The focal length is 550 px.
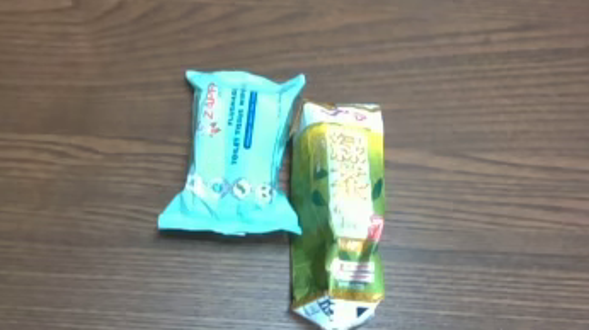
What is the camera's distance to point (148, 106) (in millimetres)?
390

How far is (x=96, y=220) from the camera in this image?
347 mm

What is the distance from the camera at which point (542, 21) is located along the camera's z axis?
1.542ft

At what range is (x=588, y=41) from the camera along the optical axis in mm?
466

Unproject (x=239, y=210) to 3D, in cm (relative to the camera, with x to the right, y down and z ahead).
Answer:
(-3.4, 2.8, 33.6)

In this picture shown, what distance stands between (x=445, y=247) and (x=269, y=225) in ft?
0.39

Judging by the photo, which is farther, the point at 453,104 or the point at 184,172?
the point at 453,104

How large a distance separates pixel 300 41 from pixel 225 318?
21.8cm

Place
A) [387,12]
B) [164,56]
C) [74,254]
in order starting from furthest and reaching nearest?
[387,12] > [164,56] > [74,254]

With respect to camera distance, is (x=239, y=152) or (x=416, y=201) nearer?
(x=239, y=152)

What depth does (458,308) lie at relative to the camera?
1.161 feet

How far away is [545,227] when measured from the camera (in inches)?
15.27

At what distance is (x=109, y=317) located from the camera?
12.68 inches

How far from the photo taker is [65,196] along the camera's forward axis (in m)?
0.35

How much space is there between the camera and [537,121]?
1.394ft

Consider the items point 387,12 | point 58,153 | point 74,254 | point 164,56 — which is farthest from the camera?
point 387,12

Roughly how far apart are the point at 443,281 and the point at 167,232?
7.06 inches

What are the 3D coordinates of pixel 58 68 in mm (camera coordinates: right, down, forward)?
(-174, -71, 394)

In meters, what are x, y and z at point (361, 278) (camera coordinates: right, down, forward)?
(0.037, 0.063, 0.312)

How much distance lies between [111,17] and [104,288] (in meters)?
0.21

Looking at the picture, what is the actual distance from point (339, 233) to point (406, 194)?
0.09m

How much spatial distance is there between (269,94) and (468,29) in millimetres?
184

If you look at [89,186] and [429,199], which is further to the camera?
[429,199]
